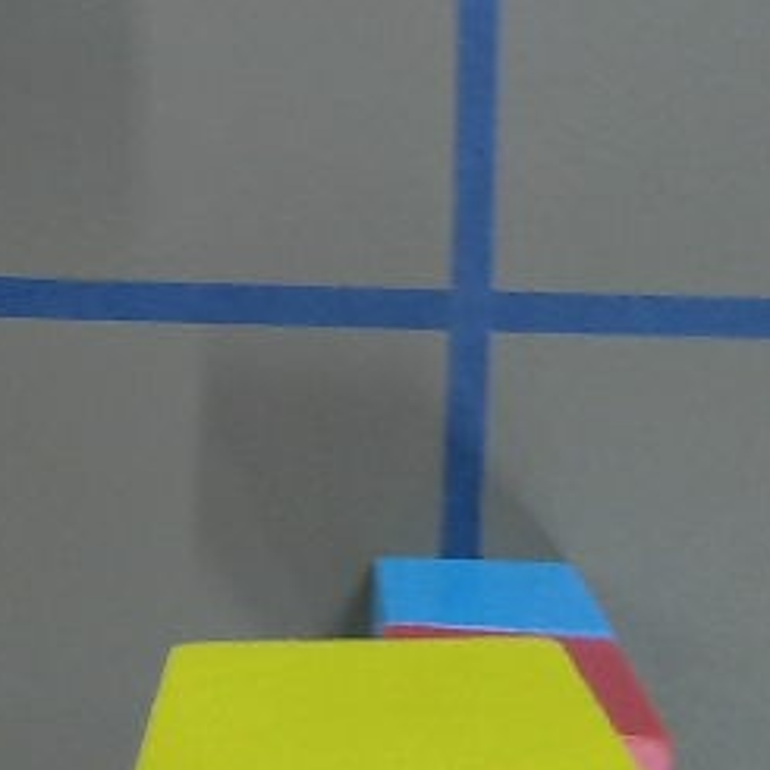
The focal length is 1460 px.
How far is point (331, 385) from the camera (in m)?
0.36
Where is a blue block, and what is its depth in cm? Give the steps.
Position in the image: (425, 595)
Edge pixels: (375, 595), (591, 599)
Span in the image = sqrt((591 - 375)^2 + (599 - 595)^2) = 216 px
True span ≈ 4.9 cm
Distance from the camera = focal length * true span / span in the image = 1460 * 4.9 / 216 = 33.1 cm
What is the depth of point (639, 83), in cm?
35.2
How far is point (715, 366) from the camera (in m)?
0.35
